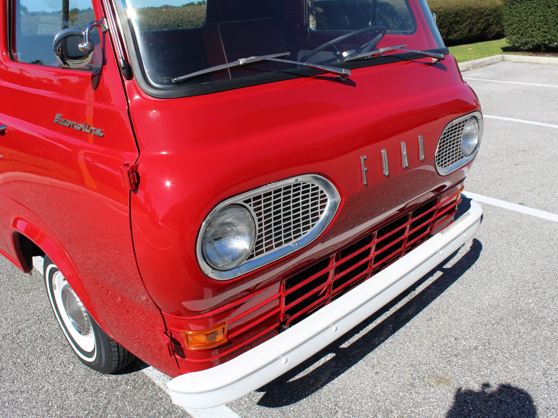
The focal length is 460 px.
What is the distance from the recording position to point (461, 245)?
8.32ft

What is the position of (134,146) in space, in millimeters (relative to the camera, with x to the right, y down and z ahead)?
(-505, -218, 1598)

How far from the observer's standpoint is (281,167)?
1.66 meters

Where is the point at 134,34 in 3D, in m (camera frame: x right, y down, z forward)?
(-0.53, -0.64, 1.67)

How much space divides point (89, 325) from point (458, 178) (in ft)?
7.14

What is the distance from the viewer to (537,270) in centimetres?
316

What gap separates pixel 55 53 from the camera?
1640 millimetres

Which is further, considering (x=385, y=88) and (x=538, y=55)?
(x=538, y=55)

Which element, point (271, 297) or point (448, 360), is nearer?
point (271, 297)

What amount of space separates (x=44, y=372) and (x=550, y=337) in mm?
2803

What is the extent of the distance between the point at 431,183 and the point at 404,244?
14.0 inches

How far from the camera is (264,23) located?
2163 millimetres

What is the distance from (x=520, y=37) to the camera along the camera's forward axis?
1266 centimetres

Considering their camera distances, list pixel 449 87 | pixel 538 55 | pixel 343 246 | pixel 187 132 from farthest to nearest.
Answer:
pixel 538 55
pixel 449 87
pixel 343 246
pixel 187 132

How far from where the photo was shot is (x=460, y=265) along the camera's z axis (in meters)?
3.27

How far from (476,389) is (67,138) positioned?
2.22 metres

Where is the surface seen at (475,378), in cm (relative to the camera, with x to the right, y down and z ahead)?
(100, 86, 231)

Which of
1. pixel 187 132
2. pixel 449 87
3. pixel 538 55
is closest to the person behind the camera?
pixel 187 132

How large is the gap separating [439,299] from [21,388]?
8.07 ft

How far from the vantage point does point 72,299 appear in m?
2.47

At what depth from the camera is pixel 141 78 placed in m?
1.64

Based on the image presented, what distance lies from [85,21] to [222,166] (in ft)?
2.95

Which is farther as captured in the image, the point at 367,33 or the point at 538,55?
the point at 538,55
